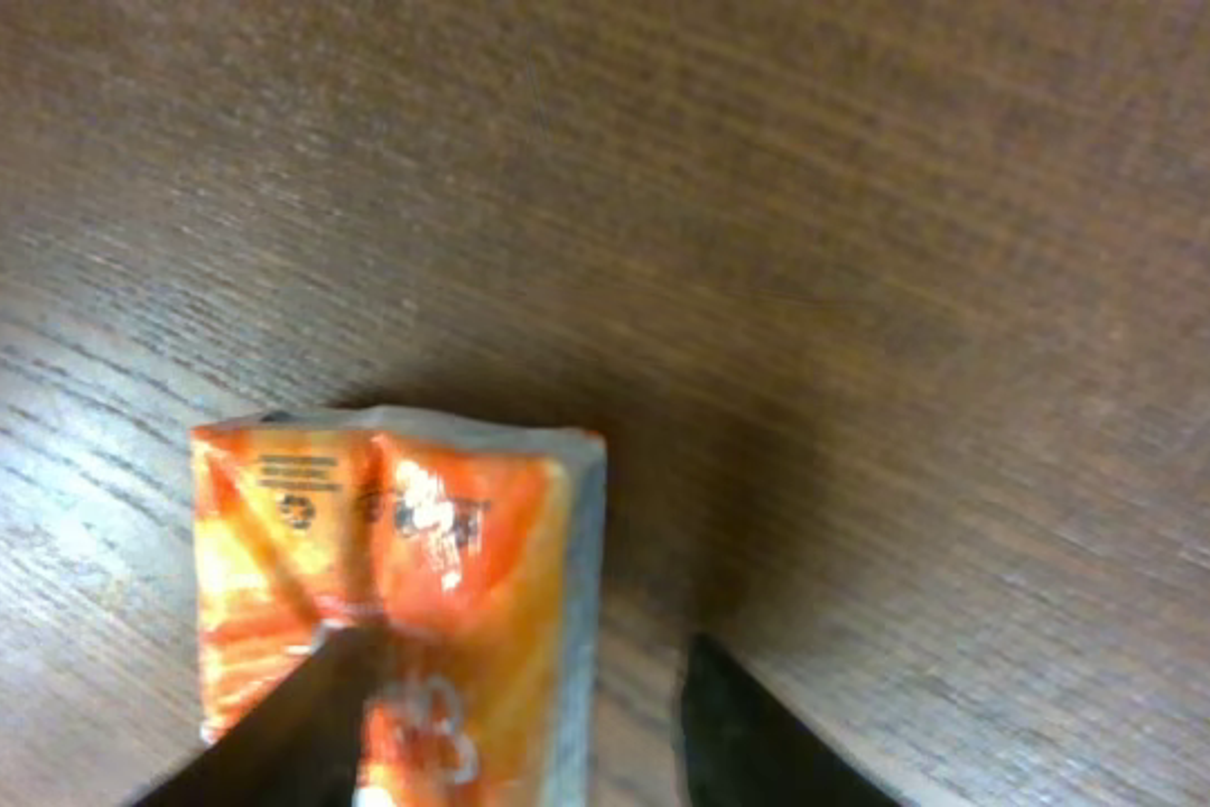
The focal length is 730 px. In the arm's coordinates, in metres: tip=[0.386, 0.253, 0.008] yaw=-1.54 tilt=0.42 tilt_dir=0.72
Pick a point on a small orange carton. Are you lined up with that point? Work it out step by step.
Small orange carton: pixel (406, 539)
Spot straight below the gripper: (518, 667)
Error right in the image ≈ -0.010 m
Error up in the image ≈ 0.019 m
Image right, in the arm's axes = (cos(yaw), sin(yaw)) = (cos(-1.54), sin(-1.54)) = (0.031, -1.000)
Image up, in the arm's axes = (-sin(yaw), cos(yaw)) = (1.000, 0.031)
Move = error right · image right + error up · image up = -0.010 · (0.031, -1.000) + 0.019 · (1.000, 0.031) = (0.019, 0.011) m
New position = tip + move = (0.386, 0.253) + (0.019, 0.011) = (0.405, 0.264) m
Length of the move = √(0.019² + 0.011²) = 0.022 m
Lined up (within 0.02 m)? 0.022 ≥ 0.02, so no
